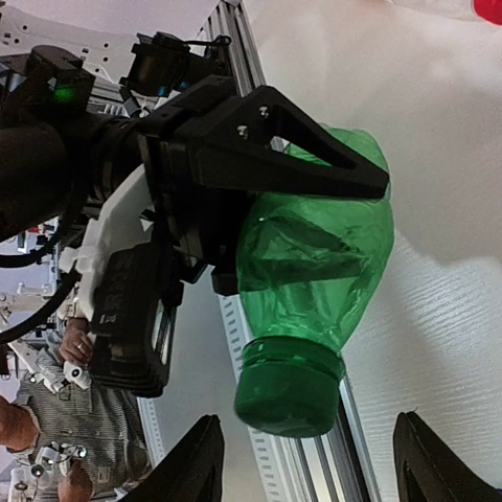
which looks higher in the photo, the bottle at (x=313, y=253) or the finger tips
the bottle at (x=313, y=253)
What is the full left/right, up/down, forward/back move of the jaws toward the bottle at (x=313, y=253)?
right 0.1 inches / up 1.3 inches / forward 2.0 inches
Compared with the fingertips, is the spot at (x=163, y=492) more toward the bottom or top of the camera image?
bottom
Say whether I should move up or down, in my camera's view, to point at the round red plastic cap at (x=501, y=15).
up
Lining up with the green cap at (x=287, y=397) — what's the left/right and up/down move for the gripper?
left 0.2 inches / up 0.6 inches
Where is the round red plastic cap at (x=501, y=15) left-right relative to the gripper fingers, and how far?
right 5.1 inches
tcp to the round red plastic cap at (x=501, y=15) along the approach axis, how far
around 6.3 inches
